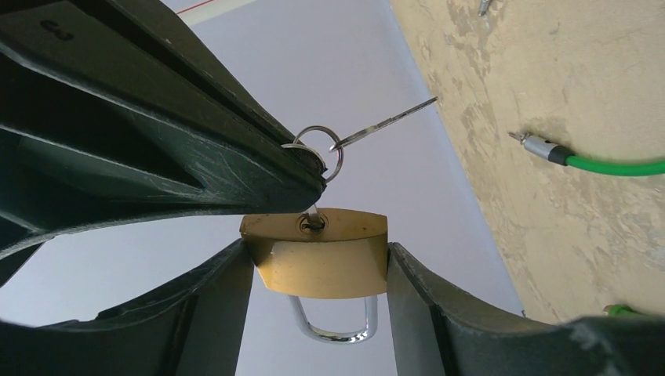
Need to know the nearer one: pixel (200, 206) or pixel (388, 288). Reply in plain English. Of the two, pixel (200, 206) and pixel (388, 288), the one nearest the camera is pixel (200, 206).
Of pixel (75, 51) and pixel (384, 23), which has the smaller depth? Reply in plain English. Pixel (75, 51) and pixel (384, 23) differ in depth, and the closer of them is pixel (75, 51).
How far does the camera sit from pixel (264, 318)? Give it in cm. Reply in plain English. The photo places pixel (264, 318) at a depth of 68.5 cm.
Estimate how far from the lens pixel (296, 274) is. Give it in cm. Reply in plain English. Along the camera's viewing axis, pixel (296, 274) is 13.0 cm out.
For this image, is pixel (245, 224) less than 9.1 cm away from the camera? Yes or no? No.
